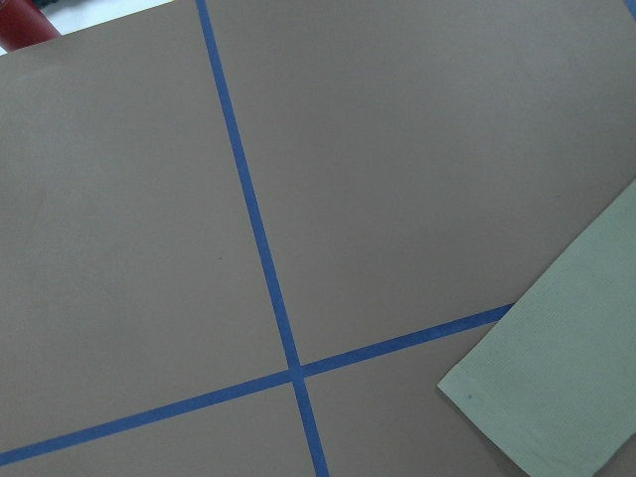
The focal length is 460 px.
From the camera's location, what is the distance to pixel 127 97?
0.462 m

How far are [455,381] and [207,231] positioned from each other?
0.247 m

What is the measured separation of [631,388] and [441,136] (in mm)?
255

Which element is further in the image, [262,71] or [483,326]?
[262,71]

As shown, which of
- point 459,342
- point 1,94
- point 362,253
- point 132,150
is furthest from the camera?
point 1,94

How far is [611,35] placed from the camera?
43.3 cm

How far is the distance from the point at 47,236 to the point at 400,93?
1.174 ft

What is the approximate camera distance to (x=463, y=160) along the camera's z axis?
1.360 ft

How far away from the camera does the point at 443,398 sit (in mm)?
367

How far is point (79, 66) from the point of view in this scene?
18.78 inches

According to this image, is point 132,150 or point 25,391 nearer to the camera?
point 25,391

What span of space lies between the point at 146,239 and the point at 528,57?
394mm

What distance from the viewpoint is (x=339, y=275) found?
1.306ft

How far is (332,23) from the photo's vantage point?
1.520ft

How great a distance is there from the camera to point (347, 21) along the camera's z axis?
46.2cm

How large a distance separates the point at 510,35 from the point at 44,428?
0.549 m

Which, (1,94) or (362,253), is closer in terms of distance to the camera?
(362,253)

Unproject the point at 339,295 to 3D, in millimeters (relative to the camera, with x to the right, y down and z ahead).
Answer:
(18, 46, 394)

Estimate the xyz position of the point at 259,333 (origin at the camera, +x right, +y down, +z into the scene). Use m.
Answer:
(-0.050, 0.078, 0.392)

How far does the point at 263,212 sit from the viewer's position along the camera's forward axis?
419mm

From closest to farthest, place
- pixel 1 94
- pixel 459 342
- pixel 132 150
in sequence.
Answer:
pixel 459 342 → pixel 132 150 → pixel 1 94

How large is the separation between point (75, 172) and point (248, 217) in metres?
0.180

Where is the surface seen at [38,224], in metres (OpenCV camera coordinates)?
(-0.265, -0.016, 0.436)
